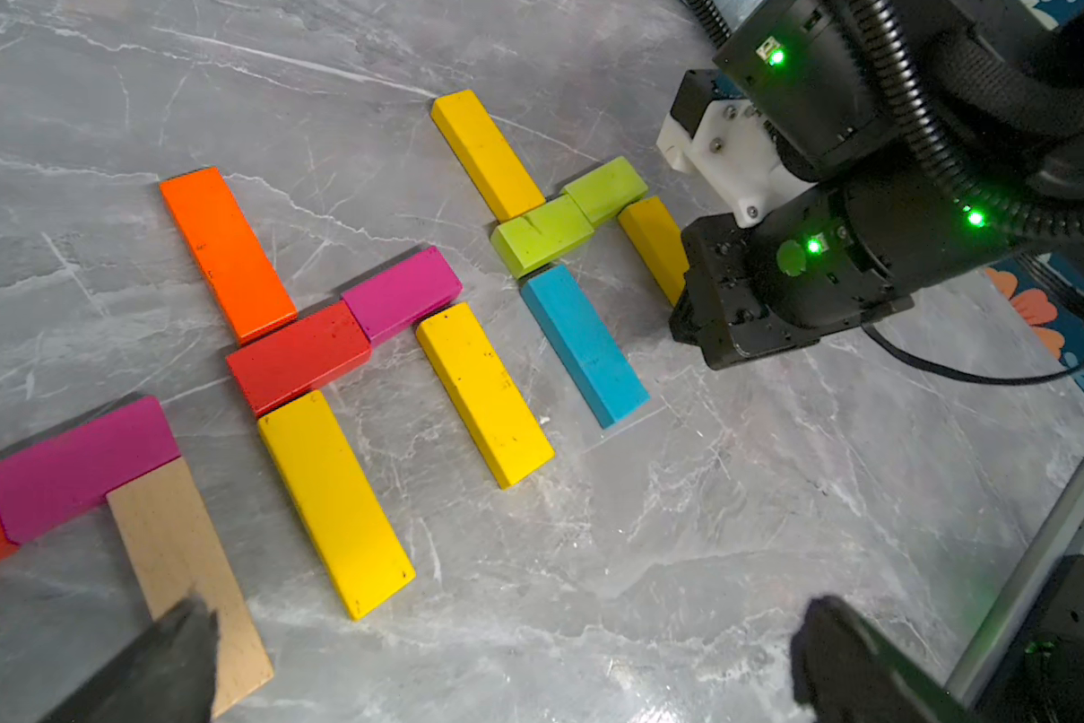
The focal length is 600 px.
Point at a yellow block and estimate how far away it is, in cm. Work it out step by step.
Pixel: (337, 504)
Endpoints: (284, 405), (385, 599)
Apparent span = √((385 - 284)² + (599 - 405)²) = 219 px
Real span ≈ 9.0 cm
Depth = focal length · real span / apparent span = 600 · 9.0 / 219 = 24.7 cm
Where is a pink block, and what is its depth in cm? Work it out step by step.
Pixel: (62, 474)
Endpoints: (64, 432), (100, 503)
Apparent span = √((100 - 64)² + (503 - 432)²) = 80 px
Real span ≈ 3.0 cm
Depth = focal length · real span / apparent span = 600 · 3.0 / 80 = 22.5 cm
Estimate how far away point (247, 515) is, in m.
0.262
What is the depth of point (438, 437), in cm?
30.5
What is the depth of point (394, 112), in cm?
39.0
